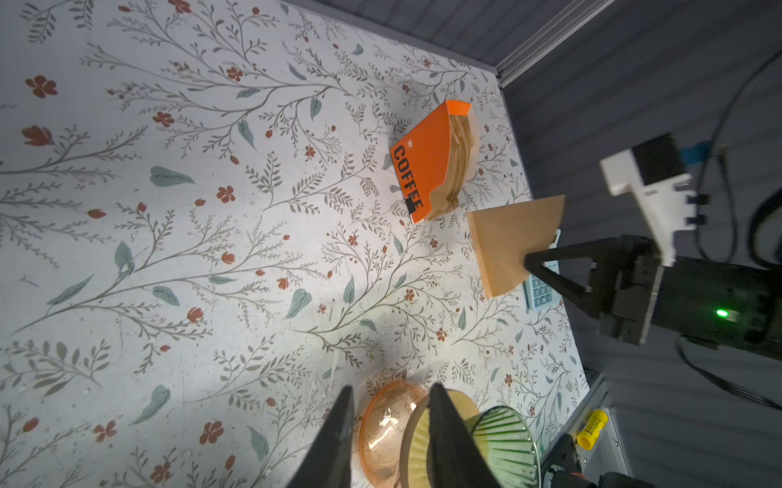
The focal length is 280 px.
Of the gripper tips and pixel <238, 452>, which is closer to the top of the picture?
The gripper tips are nearer the top of the picture than pixel <238, 452>.

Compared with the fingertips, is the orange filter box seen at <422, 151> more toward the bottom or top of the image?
The orange filter box seen at <422, 151> is nearer the top of the image than the fingertips.

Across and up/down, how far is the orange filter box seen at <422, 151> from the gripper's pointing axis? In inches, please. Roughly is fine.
Shift 2in right and 1in up.

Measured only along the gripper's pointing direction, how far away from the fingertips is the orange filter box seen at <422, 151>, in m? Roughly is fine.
Looks like 0.31m.

